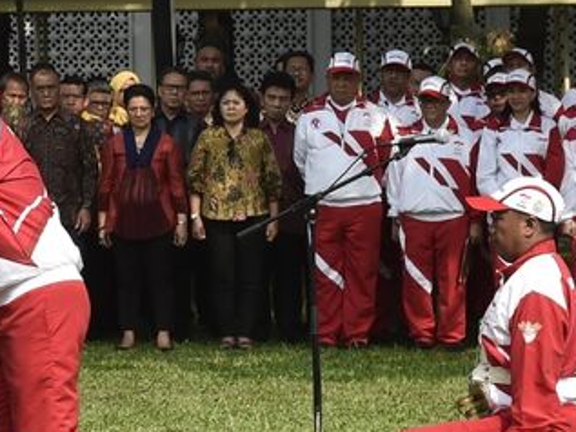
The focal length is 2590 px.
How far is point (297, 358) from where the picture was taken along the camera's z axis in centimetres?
1779

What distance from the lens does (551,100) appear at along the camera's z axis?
20.3m

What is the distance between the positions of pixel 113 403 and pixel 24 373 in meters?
6.09

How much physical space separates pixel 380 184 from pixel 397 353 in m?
1.40

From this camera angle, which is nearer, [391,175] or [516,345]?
[516,345]

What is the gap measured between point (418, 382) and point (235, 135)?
3094 mm

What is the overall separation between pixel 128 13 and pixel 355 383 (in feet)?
74.9

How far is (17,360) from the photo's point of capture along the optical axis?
9.35 m

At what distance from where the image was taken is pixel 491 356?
9.60 meters

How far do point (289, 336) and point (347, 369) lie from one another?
6.14 ft

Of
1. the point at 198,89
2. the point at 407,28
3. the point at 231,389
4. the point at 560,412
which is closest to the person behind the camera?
the point at 560,412

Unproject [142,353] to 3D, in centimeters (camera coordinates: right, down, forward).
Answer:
(-103, 97, 1830)

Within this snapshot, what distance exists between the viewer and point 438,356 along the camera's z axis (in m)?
18.1

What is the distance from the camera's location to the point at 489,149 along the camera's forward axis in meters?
18.8

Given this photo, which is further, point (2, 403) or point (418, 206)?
point (418, 206)

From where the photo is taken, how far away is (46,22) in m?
36.4

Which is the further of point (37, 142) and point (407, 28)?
point (407, 28)

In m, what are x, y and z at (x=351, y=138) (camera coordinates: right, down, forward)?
(0.46, -0.55, 18.57)

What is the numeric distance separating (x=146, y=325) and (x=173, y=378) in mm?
2856

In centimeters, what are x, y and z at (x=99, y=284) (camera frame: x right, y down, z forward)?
(-142, 51, 1948)

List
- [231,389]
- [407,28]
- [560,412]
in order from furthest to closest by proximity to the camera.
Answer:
[407,28]
[231,389]
[560,412]

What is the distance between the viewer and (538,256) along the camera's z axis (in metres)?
9.57

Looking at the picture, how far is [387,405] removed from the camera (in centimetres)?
1528
